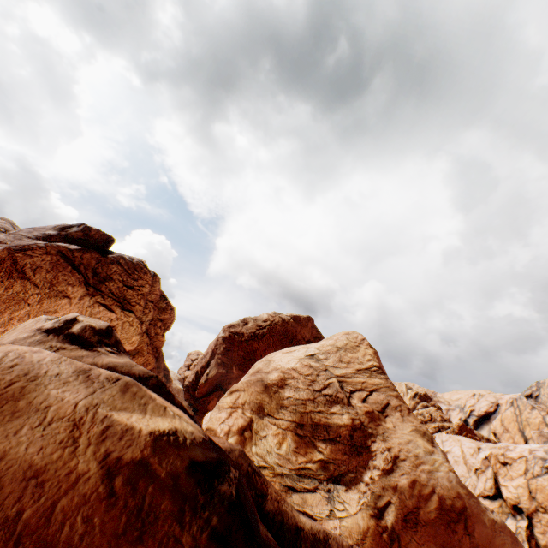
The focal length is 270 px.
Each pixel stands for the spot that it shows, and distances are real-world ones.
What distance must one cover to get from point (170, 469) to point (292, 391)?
91.1ft

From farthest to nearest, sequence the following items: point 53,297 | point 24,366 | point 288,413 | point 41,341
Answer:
1. point 288,413
2. point 53,297
3. point 41,341
4. point 24,366

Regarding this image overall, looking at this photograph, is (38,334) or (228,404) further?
(228,404)

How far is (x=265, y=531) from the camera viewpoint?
371cm

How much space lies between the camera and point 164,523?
2531 millimetres

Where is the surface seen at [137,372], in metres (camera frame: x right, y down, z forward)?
(-3.54, 2.56, 7.10)

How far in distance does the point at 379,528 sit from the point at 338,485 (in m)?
3.78

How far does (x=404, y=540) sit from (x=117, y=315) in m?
29.5

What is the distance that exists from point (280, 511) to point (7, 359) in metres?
5.96

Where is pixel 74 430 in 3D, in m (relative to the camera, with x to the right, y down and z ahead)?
(-2.11, 1.65, 2.89)

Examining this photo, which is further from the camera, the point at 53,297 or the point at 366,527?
the point at 53,297

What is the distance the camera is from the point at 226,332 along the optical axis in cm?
5347

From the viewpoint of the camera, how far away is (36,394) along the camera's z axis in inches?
122

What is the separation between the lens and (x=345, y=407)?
27.6 metres

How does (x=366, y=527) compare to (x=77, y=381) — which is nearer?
(x=77, y=381)

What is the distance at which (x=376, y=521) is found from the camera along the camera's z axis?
67.4 ft

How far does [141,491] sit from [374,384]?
33.4 meters

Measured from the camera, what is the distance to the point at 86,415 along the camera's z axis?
3066mm

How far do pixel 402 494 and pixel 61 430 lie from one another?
2753 cm

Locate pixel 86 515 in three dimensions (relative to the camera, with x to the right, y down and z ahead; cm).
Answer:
(-163, 210, 238)

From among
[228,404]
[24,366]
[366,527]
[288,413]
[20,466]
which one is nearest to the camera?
[20,466]

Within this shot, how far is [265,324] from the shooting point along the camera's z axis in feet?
185

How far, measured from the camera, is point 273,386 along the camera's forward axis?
29.2 metres
